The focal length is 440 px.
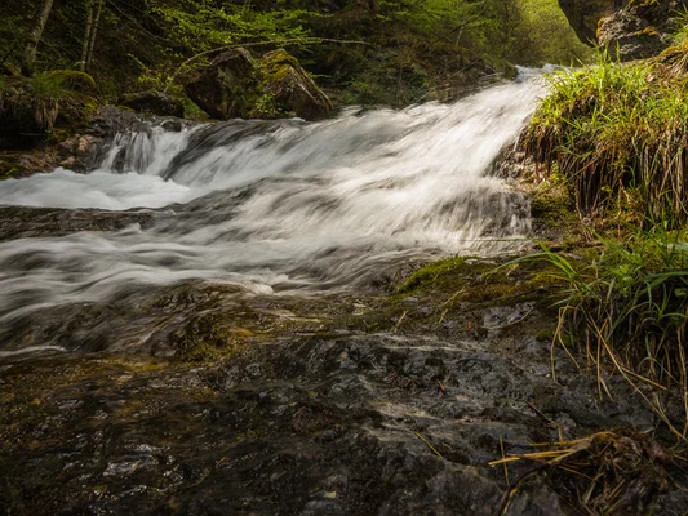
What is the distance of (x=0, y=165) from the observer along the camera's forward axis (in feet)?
21.9

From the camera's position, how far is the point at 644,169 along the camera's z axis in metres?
2.68

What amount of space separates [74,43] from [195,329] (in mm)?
13394

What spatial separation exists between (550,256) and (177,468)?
1.60 meters

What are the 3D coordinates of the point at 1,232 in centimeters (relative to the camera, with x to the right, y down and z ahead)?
(-334, -25, 437)

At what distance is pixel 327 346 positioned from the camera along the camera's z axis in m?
1.70

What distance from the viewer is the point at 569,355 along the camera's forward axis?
152 centimetres

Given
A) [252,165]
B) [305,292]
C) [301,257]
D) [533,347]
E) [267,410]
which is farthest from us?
[252,165]

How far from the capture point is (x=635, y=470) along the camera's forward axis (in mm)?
953

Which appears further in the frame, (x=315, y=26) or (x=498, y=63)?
(x=498, y=63)

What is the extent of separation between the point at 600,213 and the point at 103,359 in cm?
307

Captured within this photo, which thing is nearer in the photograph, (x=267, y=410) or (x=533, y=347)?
(x=267, y=410)

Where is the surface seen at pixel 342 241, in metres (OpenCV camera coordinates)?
(-0.01, -0.13, 3.62)

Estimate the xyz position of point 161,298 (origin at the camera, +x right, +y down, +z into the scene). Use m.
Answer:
(-1.05, 0.24, 2.56)

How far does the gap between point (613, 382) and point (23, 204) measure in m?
6.77

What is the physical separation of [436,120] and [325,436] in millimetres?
6319

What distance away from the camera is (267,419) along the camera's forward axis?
1286 mm

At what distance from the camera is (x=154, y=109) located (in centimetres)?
1017

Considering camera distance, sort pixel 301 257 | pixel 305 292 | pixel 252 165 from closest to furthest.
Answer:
pixel 305 292
pixel 301 257
pixel 252 165

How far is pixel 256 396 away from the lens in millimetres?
1421

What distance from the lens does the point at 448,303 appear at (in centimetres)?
204

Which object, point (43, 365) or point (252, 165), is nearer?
point (43, 365)

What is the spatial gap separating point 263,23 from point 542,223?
1135 centimetres
